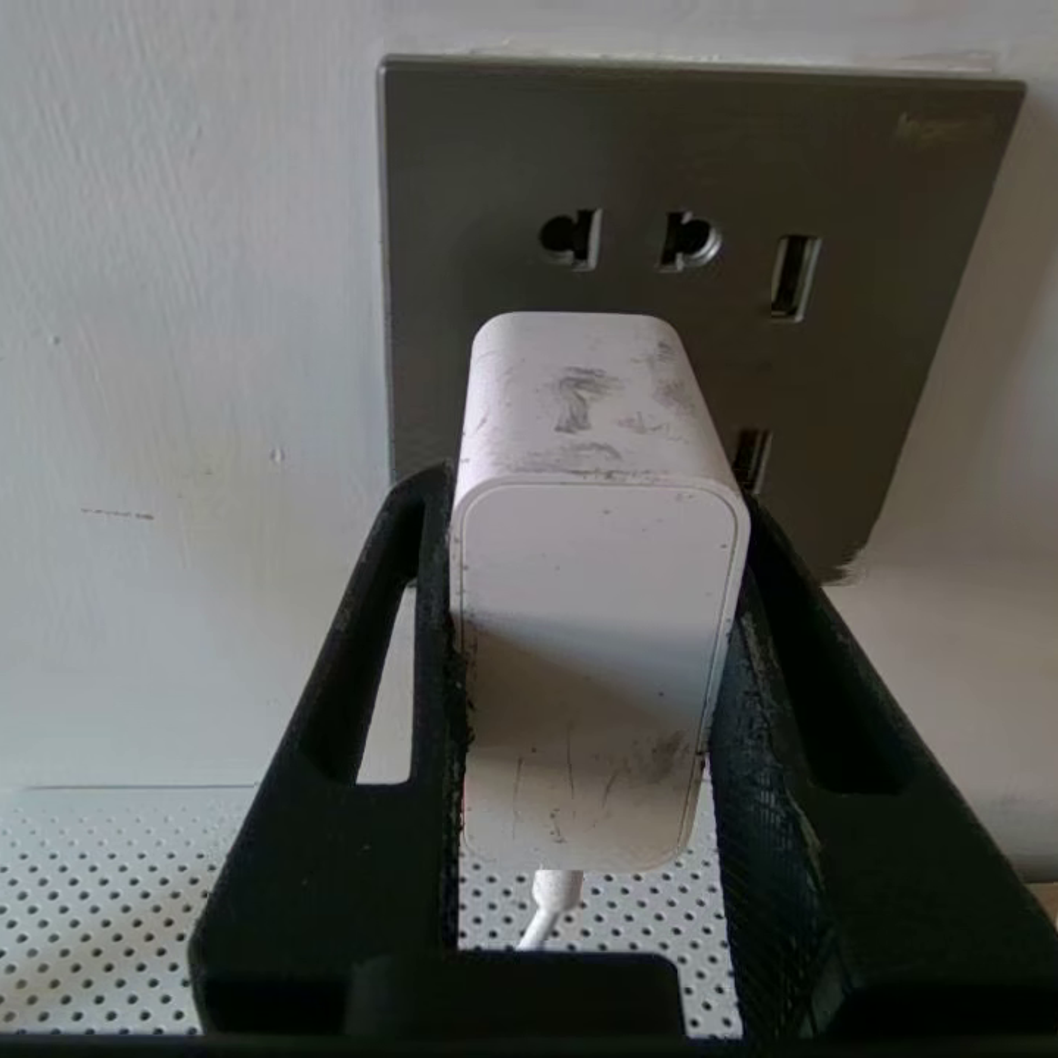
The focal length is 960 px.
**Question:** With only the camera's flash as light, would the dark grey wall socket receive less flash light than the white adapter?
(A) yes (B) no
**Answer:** (A)

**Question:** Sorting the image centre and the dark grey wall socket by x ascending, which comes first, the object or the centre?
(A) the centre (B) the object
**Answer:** (A)

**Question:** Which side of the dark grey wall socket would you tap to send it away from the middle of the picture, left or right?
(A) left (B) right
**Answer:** (A)

